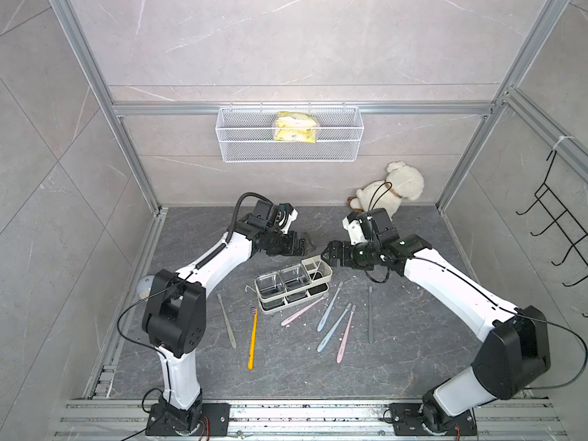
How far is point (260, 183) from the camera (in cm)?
119.6
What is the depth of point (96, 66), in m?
0.844
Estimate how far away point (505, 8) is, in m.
0.753
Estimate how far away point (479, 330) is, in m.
0.469
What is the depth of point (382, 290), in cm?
98.8
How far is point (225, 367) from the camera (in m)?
0.836
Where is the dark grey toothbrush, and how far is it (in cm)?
(371, 326), 90.6 cm
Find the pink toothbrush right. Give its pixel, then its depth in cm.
(342, 341), 87.6 cm
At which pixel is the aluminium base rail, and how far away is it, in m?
(91, 431), 0.742 m
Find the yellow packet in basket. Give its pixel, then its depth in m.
(293, 126), 0.891 m
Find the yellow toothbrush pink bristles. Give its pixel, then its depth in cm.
(250, 365), 83.1 cm
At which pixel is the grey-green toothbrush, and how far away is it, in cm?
(230, 331), 89.4 cm
